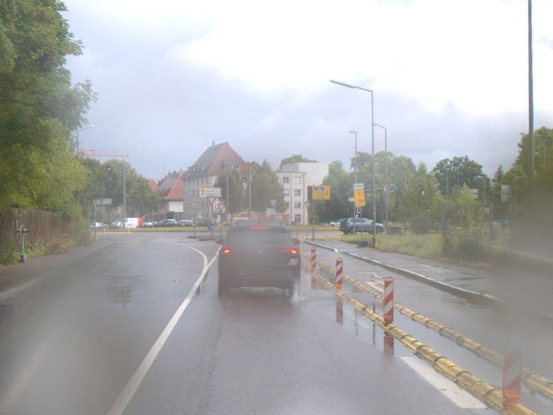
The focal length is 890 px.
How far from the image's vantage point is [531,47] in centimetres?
2332

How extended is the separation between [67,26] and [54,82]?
1775 mm

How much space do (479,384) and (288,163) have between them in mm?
67713

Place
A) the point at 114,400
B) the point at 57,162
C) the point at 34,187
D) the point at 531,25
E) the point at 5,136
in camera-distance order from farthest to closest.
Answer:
the point at 57,162, the point at 34,187, the point at 531,25, the point at 5,136, the point at 114,400

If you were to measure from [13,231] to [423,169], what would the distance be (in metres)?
45.7

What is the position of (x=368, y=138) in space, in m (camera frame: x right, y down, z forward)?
(5.28, -3.77, 51.51)

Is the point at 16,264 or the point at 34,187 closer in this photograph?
the point at 34,187

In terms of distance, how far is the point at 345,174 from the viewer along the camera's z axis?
5142 centimetres

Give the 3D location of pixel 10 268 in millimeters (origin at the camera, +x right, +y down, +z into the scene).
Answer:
(-9400, 2041, 31296)

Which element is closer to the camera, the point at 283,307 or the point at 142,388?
the point at 142,388

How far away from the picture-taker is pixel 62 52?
2260cm

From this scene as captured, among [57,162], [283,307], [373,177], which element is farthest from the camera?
[373,177]

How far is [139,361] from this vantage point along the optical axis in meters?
10.5

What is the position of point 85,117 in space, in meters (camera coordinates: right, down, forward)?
(-4.60, -2.07, 21.40)

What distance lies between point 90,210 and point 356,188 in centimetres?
2761

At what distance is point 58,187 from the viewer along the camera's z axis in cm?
2972

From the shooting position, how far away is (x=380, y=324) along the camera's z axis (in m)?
13.8

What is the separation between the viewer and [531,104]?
2315 centimetres

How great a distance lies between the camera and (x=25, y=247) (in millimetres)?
38311

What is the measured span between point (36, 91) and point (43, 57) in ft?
4.09

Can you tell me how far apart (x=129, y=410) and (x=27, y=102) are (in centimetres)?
1920

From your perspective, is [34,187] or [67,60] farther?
[34,187]

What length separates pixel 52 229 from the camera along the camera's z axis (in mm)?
48078
